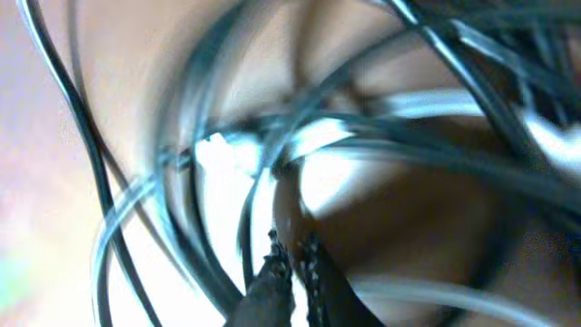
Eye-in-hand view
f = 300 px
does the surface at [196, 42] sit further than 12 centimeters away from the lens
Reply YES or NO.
NO.
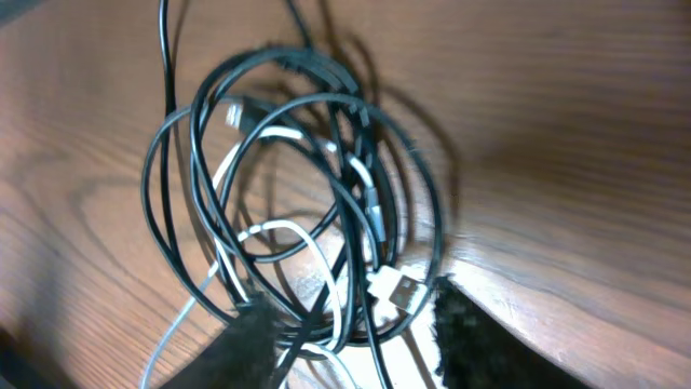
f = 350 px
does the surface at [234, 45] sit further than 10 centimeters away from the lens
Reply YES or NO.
YES.
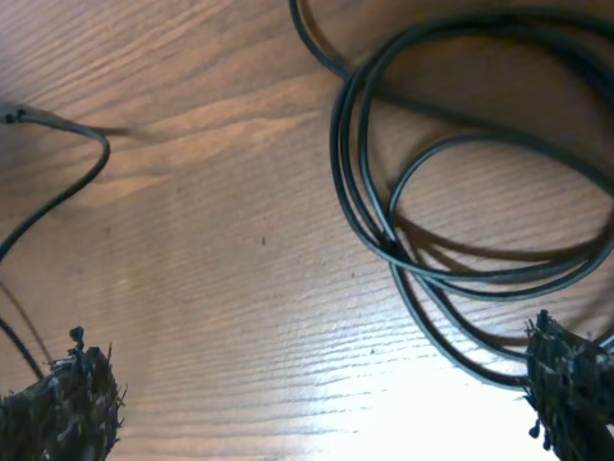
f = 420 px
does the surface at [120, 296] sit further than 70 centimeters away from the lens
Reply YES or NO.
NO.
